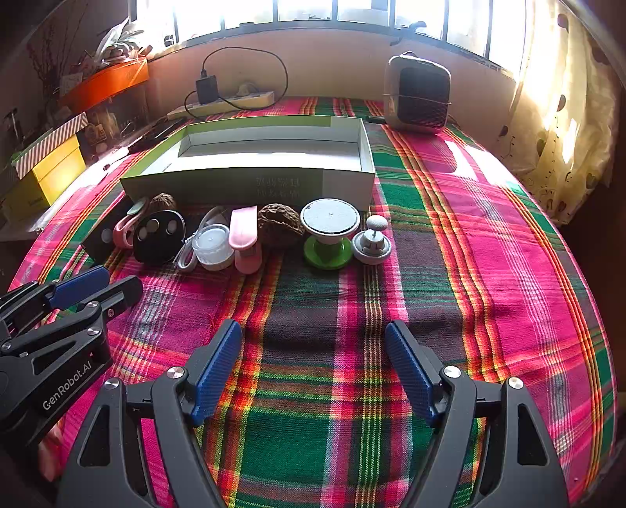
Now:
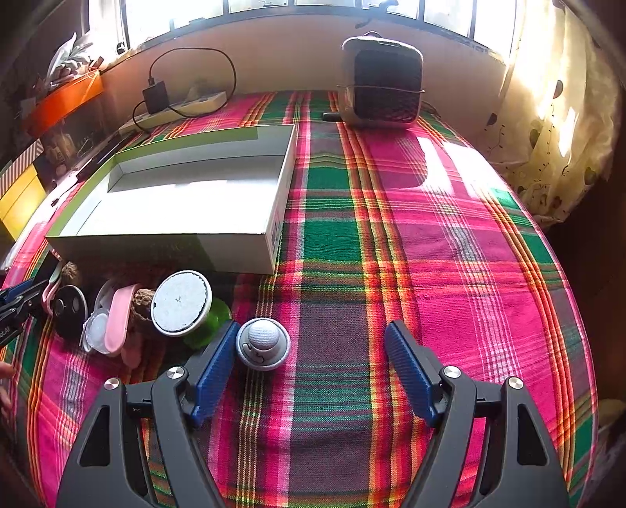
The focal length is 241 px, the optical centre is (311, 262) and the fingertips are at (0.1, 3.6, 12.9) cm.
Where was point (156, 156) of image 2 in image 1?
[230, 131]
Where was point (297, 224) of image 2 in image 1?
[375, 184]
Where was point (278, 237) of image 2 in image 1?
[368, 189]
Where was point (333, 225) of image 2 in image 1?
[401, 188]
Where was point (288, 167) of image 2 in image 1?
[364, 146]
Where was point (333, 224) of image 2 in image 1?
[401, 187]
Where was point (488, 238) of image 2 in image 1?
[505, 209]
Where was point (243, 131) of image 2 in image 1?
[316, 118]
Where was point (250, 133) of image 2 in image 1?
[323, 121]
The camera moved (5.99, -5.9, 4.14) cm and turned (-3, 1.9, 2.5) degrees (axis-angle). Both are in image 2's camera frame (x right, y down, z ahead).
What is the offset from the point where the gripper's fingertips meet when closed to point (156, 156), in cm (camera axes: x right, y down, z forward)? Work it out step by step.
Same point in image 1: (230, 131)
Lens distortion: too large to triangulate
Depth by eye ≈ 22.1 cm
Right of the camera ≈ -18.2 cm
Down from the camera ≈ -12.4 cm
From the fingertips = (right, down, depth) − fingertips = (-18.2, -12.4, 22.1) − (0.1, 3.6, 12.9) = (-18.3, -16.0, 9.2) cm
Would closing now pinch that exact spot? no
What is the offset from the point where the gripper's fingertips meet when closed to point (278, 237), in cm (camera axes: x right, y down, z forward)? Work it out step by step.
Same point in image 1: (368, 189)
Lens distortion: small
Without the rotation = (368, 189) rotated by (3, -1.9, -2.5) degrees = (357, 173)
Shift in x = 357 − 278 = 79 px
Pixels from centre = 357 − 311 = 46 px
Depth = (focal length × move right − pixels from centre × move ahead) / shift = (241 × 5.99 − 46 × 4.14) / 79 = (1443.59 − 190.44) / 79 = 1253.15 / 79 = 15.9 cm
Right of the camera = (x − centre x) × depth / focal length = (278 − 311) × 15.9 / 241 = -2.2 cm
Down from the camera = (y − centre y) × depth / focal length = (237 − 262) × 15.9 / 241 = -1.6 cm
From the fingertips = (right, down, depth) − fingertips = (-2.2, -1.6, 15.9) − (0.1, 3.6, 12.9) = (-2.3, -5.2, 3.0) cm
Would closing now pinch that exact spot? no
